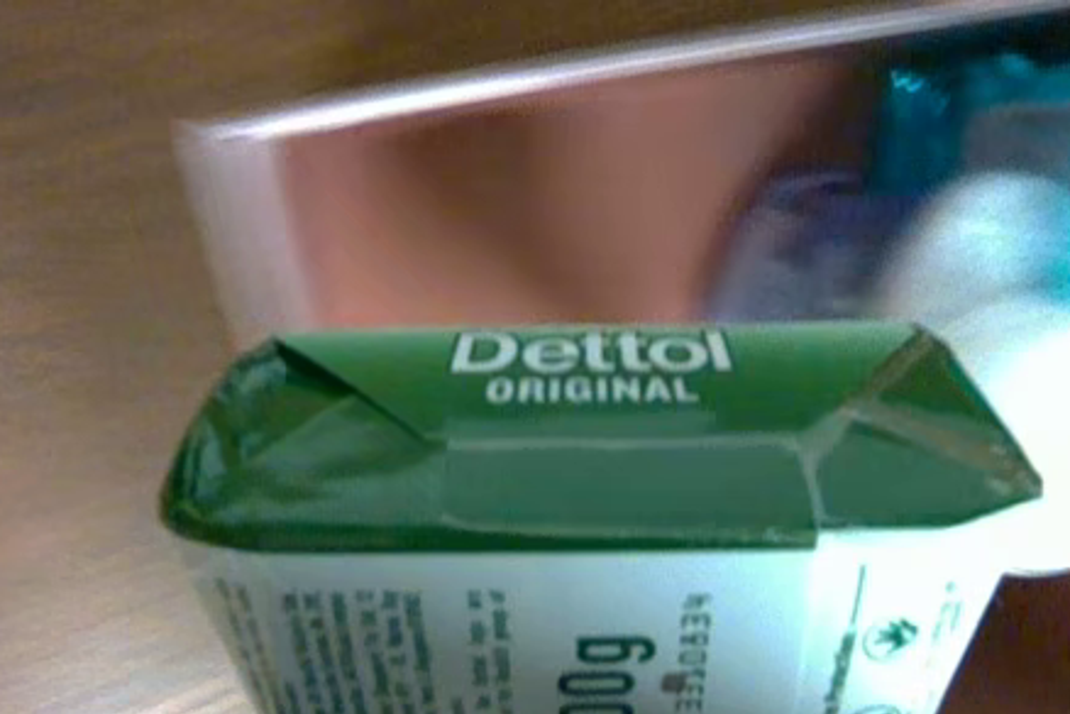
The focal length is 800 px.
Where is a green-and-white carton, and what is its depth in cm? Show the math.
Location: (594, 561)
Endpoints: (207, 605), (989, 598)
Size in pixels = √((989 - 207)² + (605 - 598)²) = 782 px
Real size ≈ 5.2 cm
Distance = focal length × real size / size in pixels = 800 × 5.2 / 782 = 5.3 cm
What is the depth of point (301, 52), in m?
0.196
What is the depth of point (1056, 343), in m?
0.125
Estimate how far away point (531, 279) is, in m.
0.224
